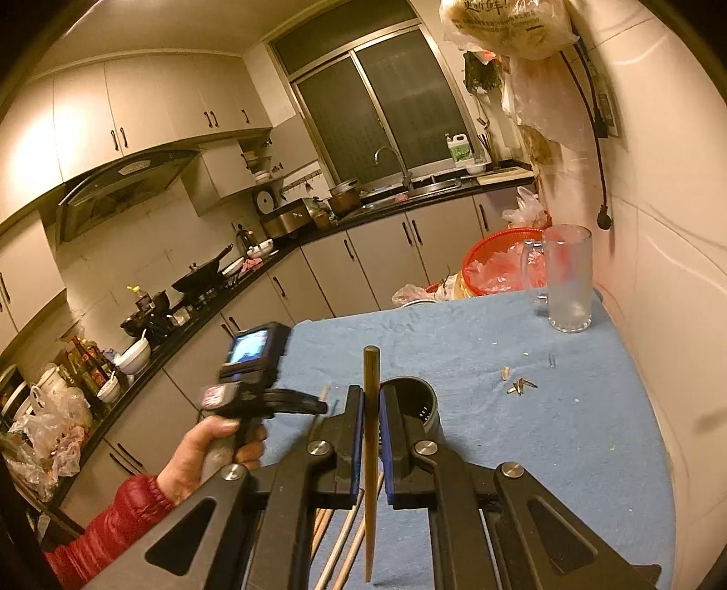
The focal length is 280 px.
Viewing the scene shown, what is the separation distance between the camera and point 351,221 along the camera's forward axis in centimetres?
151.8

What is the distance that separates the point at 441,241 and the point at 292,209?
3.005ft

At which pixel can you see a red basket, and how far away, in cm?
(495,259), 65.3 cm

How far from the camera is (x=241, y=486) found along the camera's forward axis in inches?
2.38

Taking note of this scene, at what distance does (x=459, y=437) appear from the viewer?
0.299m

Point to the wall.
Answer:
(659,318)

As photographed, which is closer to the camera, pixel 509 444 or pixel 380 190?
pixel 509 444

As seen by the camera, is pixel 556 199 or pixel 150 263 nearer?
pixel 556 199

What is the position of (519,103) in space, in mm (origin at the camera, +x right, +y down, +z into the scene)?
(316, -456, 384)

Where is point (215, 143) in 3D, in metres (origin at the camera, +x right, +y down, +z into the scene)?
(-0.996, -1.159, 1.349)

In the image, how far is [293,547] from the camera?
1.72 inches

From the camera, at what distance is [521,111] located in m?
0.396

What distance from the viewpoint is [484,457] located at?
263 millimetres

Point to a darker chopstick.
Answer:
(370, 368)

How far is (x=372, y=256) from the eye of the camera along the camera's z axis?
5.250 feet

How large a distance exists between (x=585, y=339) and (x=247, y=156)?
88.47 inches

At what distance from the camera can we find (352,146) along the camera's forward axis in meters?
1.797

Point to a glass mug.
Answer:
(568, 277)

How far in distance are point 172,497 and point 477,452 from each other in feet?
1.074

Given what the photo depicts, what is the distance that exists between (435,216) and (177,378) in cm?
141.2

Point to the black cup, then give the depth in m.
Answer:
(416, 402), 0.279 m
